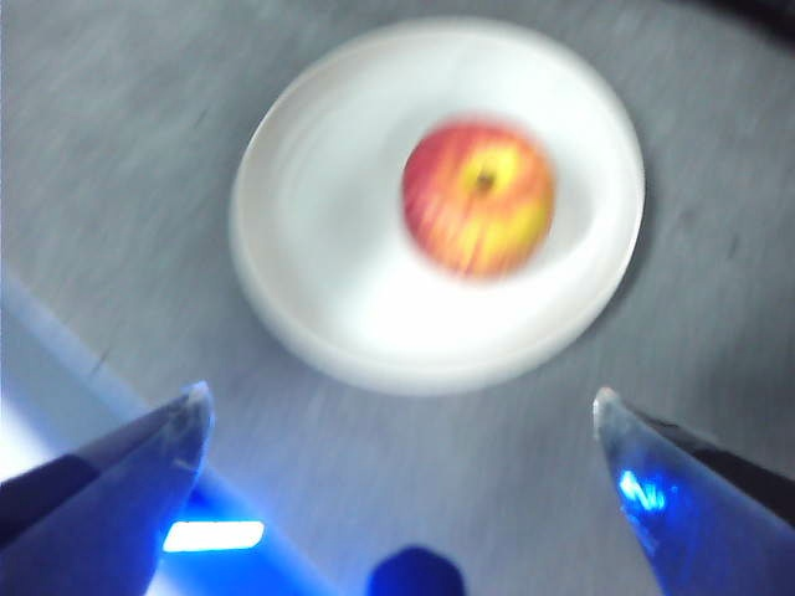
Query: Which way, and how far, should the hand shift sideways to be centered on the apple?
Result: 29 millimetres to the right.
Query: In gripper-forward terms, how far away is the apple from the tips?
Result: 114 millimetres.
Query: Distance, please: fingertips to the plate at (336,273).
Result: 171 millimetres.
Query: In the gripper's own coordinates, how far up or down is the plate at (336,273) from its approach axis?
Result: 24 millimetres down.
